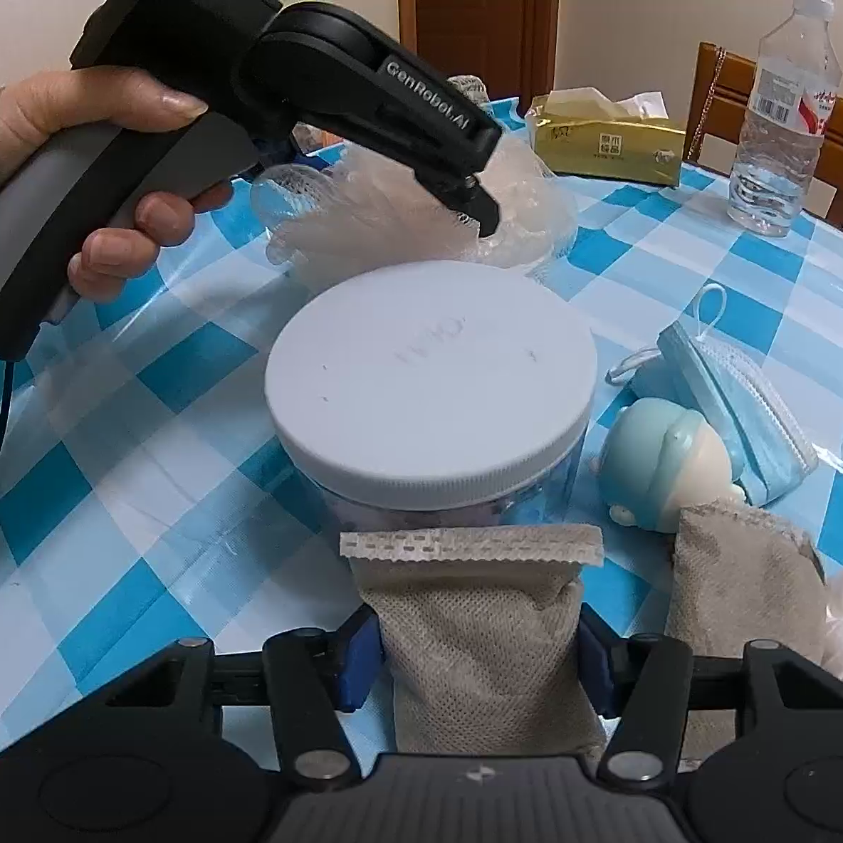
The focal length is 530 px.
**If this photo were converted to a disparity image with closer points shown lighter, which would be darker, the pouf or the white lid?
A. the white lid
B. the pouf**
B

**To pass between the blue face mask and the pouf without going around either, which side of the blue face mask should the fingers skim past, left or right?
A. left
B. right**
A

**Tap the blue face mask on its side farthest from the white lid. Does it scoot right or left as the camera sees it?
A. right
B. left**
B

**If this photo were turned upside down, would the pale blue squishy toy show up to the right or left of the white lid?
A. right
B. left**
B

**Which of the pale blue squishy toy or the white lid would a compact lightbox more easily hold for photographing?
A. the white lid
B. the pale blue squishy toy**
B

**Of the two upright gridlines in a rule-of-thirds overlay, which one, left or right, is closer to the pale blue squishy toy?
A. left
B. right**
B

